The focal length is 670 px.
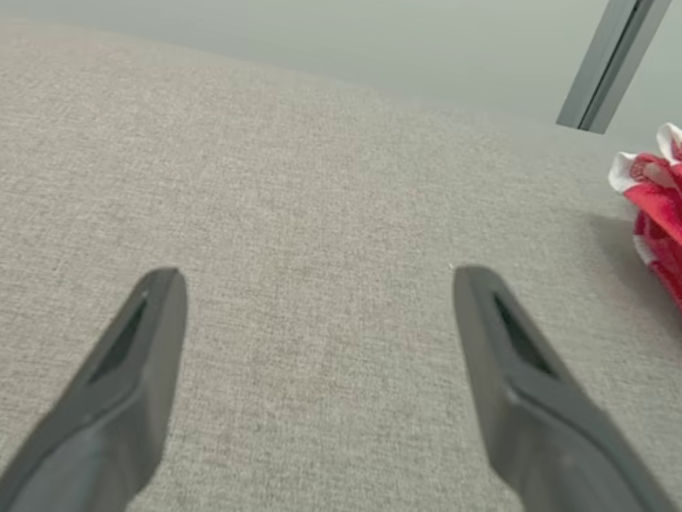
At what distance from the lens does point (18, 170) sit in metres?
0.297

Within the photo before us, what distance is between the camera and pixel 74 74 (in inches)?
15.51

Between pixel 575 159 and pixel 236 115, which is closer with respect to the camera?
pixel 236 115

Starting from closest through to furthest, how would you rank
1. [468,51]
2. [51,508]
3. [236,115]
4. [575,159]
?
[51,508], [236,115], [575,159], [468,51]

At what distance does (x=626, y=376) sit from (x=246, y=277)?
0.156 meters

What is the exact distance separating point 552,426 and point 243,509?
0.141m

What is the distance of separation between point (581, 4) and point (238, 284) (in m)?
0.642

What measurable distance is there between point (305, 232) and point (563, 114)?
0.617m

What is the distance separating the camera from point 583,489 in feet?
0.227

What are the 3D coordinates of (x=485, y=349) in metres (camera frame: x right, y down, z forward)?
(0.019, 0.012, 0.090)

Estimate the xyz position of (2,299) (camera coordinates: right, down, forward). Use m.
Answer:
(-0.119, 0.015, 0.234)

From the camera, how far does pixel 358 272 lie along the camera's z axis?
28.4 centimetres

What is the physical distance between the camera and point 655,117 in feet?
2.708

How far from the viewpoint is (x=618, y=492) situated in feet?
0.223

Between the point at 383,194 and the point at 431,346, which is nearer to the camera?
the point at 431,346

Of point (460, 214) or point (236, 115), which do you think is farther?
point (236, 115)

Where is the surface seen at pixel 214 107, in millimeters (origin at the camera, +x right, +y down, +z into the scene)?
(-75, -87, 393)

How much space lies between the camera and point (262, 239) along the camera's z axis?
0.290 m

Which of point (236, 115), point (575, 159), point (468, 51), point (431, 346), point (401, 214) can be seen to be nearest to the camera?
point (431, 346)

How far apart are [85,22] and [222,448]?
27.63 inches

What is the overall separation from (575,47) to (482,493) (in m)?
0.681

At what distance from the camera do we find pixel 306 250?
290 mm

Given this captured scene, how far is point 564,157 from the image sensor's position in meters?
0.444
